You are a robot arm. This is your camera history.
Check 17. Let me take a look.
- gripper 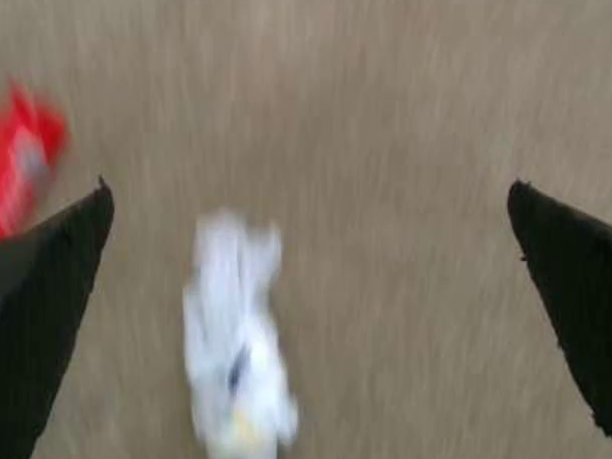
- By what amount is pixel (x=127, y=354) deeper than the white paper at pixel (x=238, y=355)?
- 6.1 cm
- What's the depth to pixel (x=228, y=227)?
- 39.9 cm
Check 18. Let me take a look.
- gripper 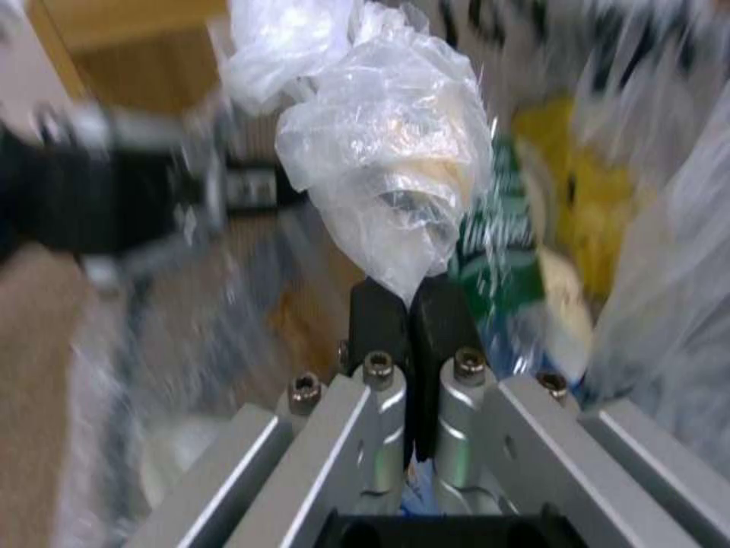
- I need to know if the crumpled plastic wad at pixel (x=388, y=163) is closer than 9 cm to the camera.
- no
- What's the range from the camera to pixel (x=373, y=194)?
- 11.2 cm
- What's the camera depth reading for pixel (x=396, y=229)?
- 11.4 cm
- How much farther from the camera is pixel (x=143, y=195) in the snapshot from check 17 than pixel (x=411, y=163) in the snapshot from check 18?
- 30.6 cm
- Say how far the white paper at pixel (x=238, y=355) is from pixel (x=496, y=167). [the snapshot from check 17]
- 22.1 cm
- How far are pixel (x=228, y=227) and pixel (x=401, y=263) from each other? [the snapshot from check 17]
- 14.0 cm
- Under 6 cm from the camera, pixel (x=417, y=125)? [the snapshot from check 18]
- no
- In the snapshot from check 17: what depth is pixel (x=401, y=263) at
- 37.2 cm
